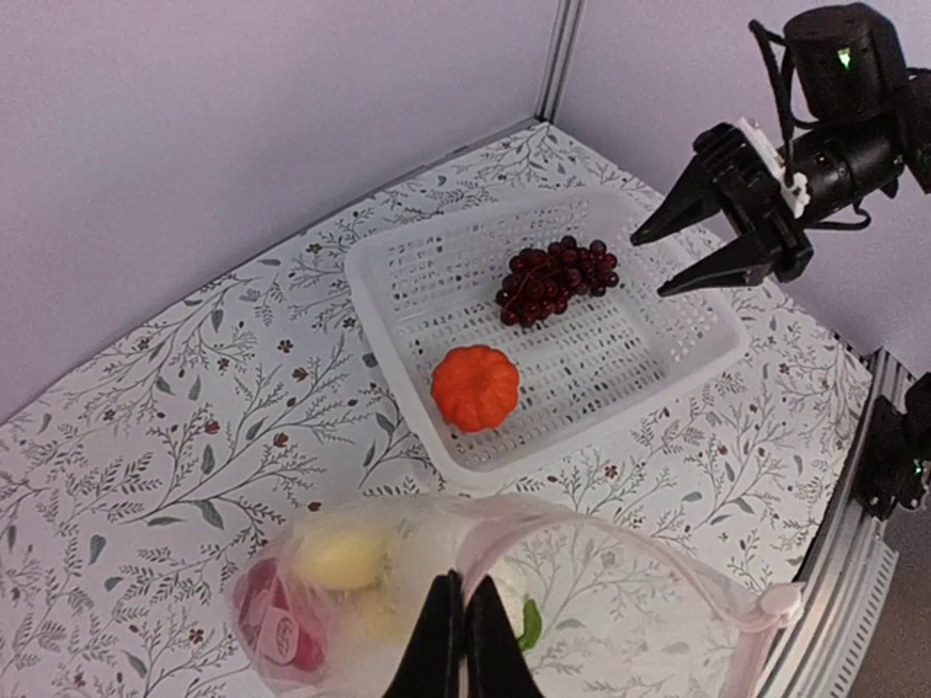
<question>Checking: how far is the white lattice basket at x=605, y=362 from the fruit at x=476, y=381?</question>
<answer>0.182m</answer>
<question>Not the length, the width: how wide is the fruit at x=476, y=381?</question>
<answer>0.075m</answer>
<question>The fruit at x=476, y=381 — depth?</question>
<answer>0.431m</answer>
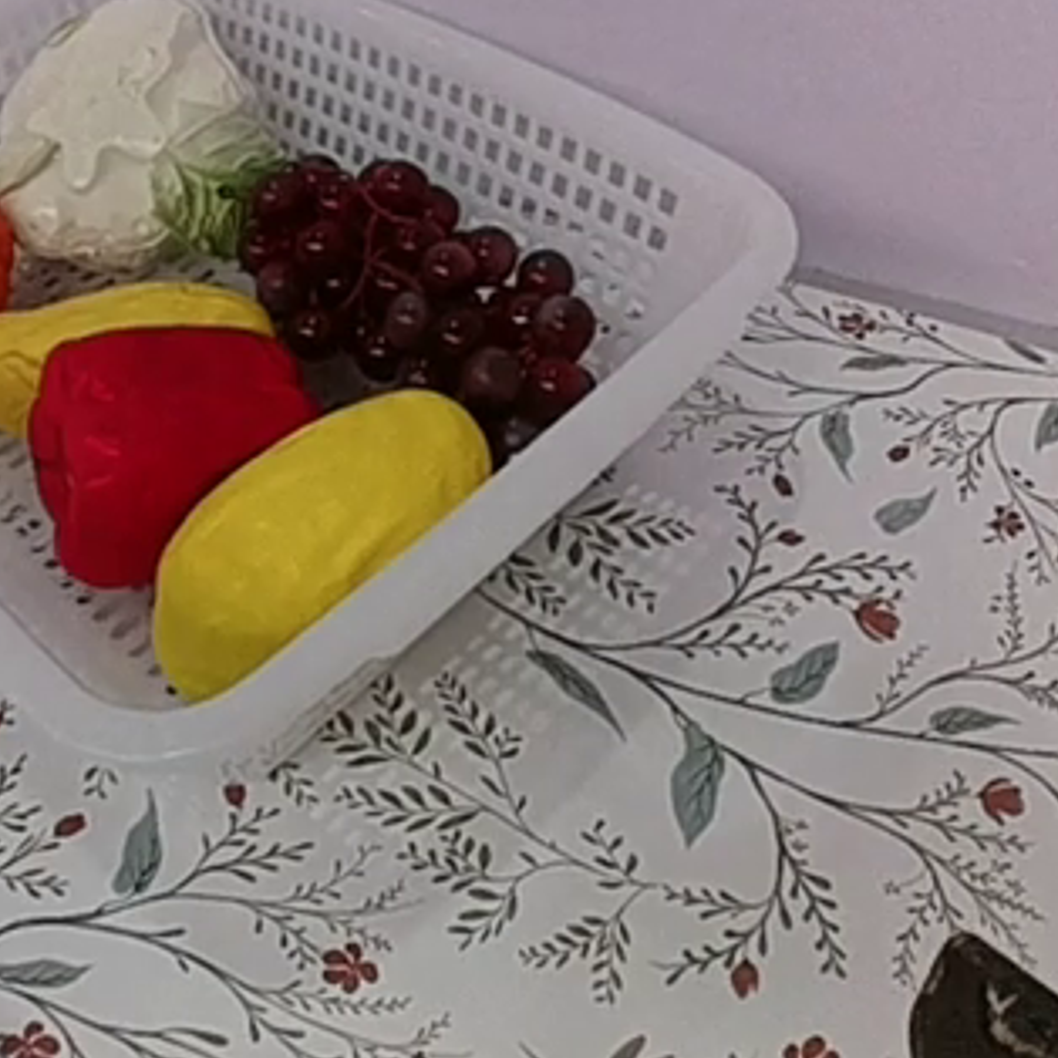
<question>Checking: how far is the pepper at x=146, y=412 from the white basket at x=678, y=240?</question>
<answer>0.176m</answer>
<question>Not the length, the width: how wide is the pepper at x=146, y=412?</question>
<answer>0.081m</answer>
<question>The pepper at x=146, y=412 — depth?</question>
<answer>0.329m</answer>
